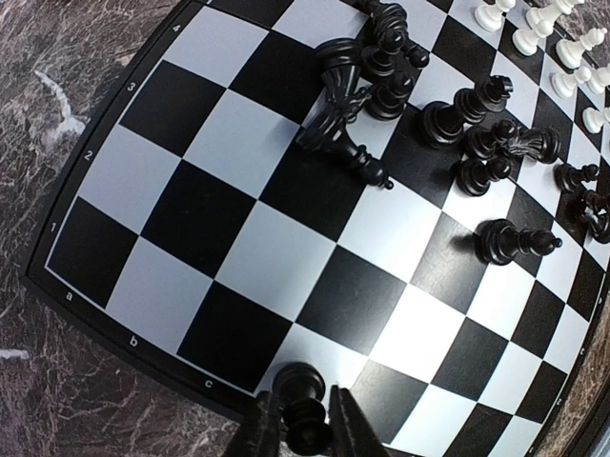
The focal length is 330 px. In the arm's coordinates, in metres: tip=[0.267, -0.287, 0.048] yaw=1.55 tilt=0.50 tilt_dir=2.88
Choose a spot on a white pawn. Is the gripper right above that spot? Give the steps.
White pawn: at (526, 40)
Where the gripper would land: (304, 403)
Offset right in the picture ≈ 0.123 m
Offset up in the picture ≈ 0.155 m
Picture right, in the arm's axes = (cos(yaw), sin(yaw)) = (cos(1.55), sin(1.55)) = (0.021, 1.000)
Picture up, in the arm's axes = (-sin(yaw), cos(yaw)) = (-1.000, 0.021)
Move = offset right × picture right + offset up × picture up = 0.123 × (0.021, 1.000) + 0.155 × (-1.000, 0.021) = (-0.152, 0.126) m
Goal = tip + move = (0.267, -0.287) + (-0.152, 0.126) = (0.115, -0.161) m
Length of the move = √((-0.152)² + 0.126²) = 0.197 m
Lined up (within 0.02 m)? 0.197 ≥ 0.02, so no
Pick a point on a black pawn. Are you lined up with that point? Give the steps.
Black pawn: at (475, 176)
Where the gripper would land: (304, 403)
Offset right in the picture ≈ 0.069 m
Offset up in the picture ≈ 0.075 m
Picture right, in the arm's axes = (cos(yaw), sin(yaw)) = (cos(1.55), sin(1.55)) = (0.021, 1.000)
Picture up, in the arm's axes = (-sin(yaw), cos(yaw)) = (-1.000, 0.021)
Move = offset right × picture right + offset up × picture up = 0.069 × (0.021, 1.000) + 0.075 × (-1.000, 0.021) = (-0.074, 0.071) m
Goal = tip + move = (0.267, -0.287) + (-0.074, 0.071) = (0.193, -0.216) m
Length of the move = √((-0.074)² + 0.071²) = 0.103 m
Lined up (within 0.02 m)? 0.103 ≥ 0.02, so no
